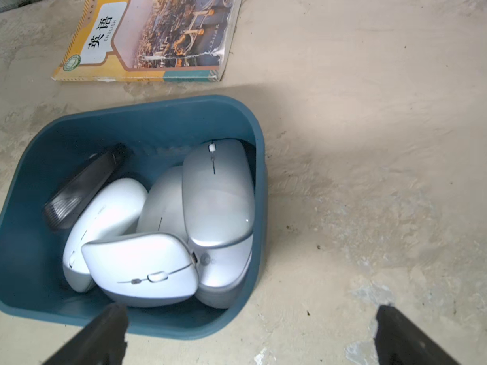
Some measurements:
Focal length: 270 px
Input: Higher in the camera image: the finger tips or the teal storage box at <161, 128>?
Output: In the camera image, the teal storage box at <161, 128> appears higher than the finger tips.
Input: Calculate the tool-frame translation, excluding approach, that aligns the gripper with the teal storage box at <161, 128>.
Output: The planar move that aligns the end effector with the teal storage box is 9 centimetres left and 1 centimetre up.
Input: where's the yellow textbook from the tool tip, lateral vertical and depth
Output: The hand-frame displacement from the fingertips to the yellow textbook is 12 centimetres left, 11 centimetres up and 35 centimetres forward.
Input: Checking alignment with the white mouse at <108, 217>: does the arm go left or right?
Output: Relative to the gripper, the white mouse at <108, 217> is on the left.
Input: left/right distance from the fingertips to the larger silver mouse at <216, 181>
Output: Lining my fingers up with the larger silver mouse at <216, 181> takes a sideways move of 3 centimetres left.
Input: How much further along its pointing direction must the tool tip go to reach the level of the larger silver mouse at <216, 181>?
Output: Projected onto the approach axis, the distance from the fingertips to the larger silver mouse at <216, 181> comes to 12 centimetres.
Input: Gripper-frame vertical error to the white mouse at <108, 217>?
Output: The up/down offset of the white mouse at <108, 217> from the tool axis, in gripper coordinates, is 6 centimetres down.
